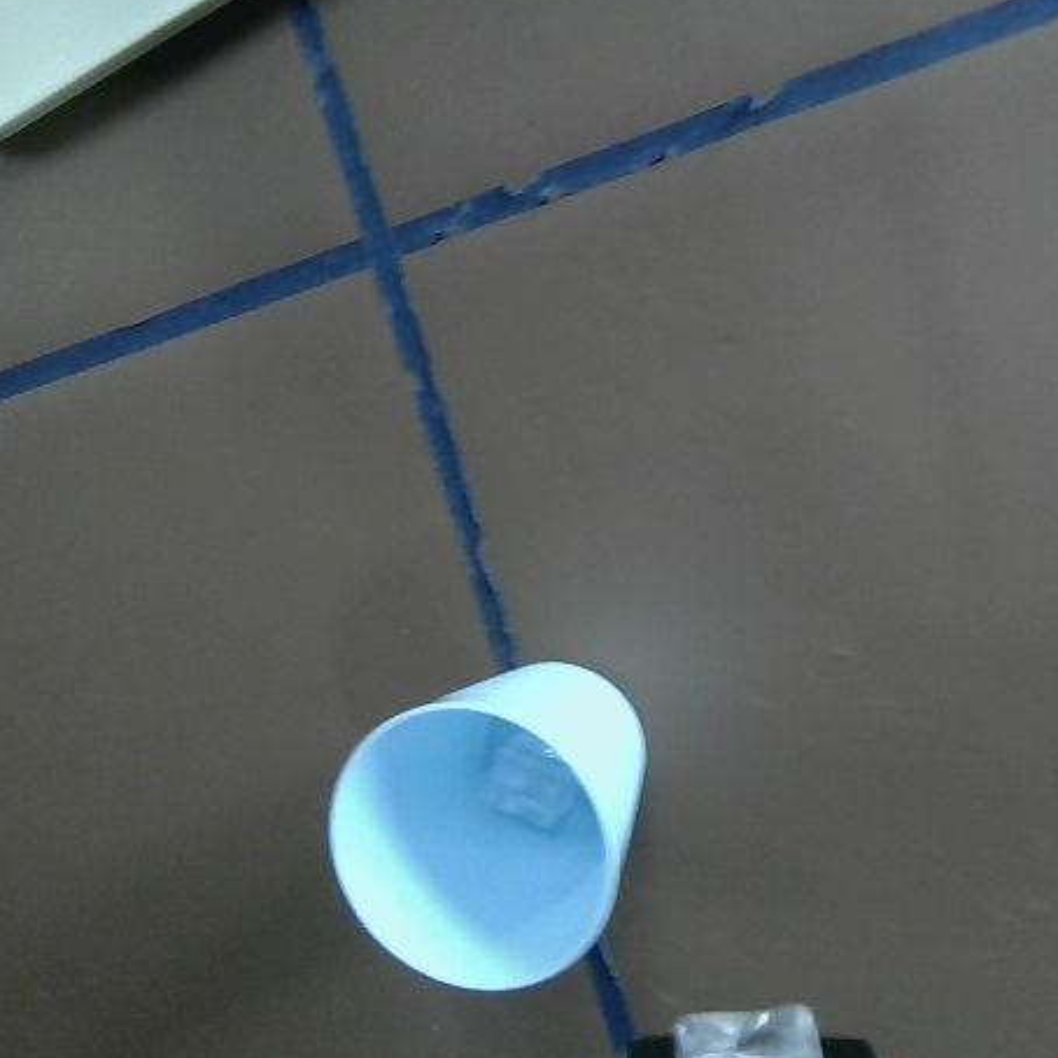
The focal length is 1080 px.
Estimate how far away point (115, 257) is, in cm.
36.8
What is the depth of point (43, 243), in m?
0.37
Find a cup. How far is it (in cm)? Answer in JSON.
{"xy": [483, 807], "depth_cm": 33.8}
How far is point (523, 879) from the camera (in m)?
0.32
